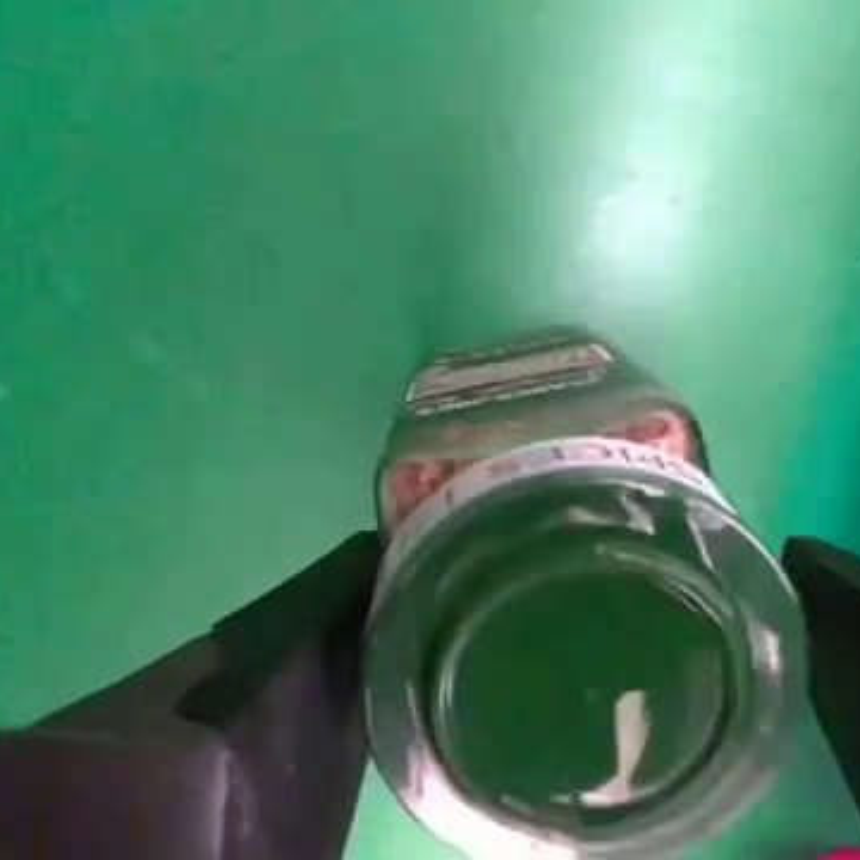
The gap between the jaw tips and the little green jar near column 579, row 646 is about 33 mm.
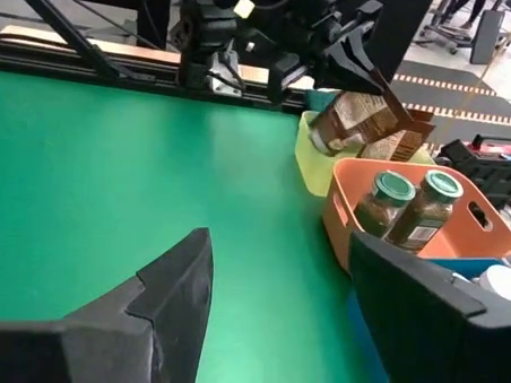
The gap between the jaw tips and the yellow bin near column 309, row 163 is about 419 mm.
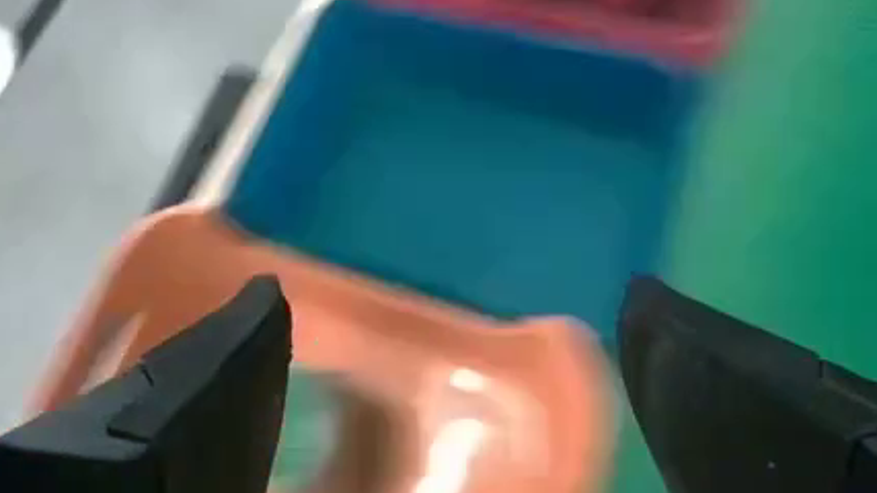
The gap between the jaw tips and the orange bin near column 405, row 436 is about 211 mm.
